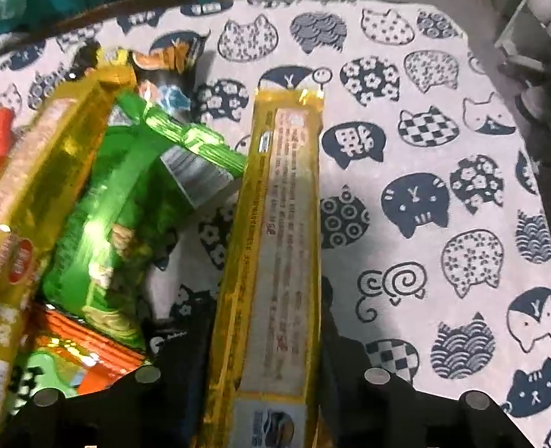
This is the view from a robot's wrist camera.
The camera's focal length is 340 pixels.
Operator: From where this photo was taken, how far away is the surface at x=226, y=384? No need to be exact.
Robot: about 3 in
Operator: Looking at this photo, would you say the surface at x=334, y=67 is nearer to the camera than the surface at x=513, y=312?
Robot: no
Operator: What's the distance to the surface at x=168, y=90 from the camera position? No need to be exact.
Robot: about 7 in
